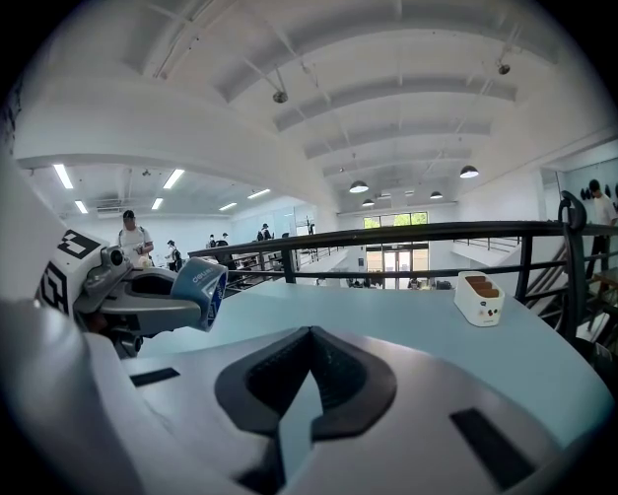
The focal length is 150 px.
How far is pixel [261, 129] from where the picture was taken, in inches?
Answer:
Maybe 105.0 inches.
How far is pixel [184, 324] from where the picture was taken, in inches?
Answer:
Maybe 4.5 inches.
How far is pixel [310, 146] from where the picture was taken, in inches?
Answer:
Maybe 147.7 inches.
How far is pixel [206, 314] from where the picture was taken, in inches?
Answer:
Maybe 5.4 inches.
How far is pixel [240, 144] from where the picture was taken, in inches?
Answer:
Maybe 91.9 inches.
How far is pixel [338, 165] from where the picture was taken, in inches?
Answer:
Maybe 178.8 inches.
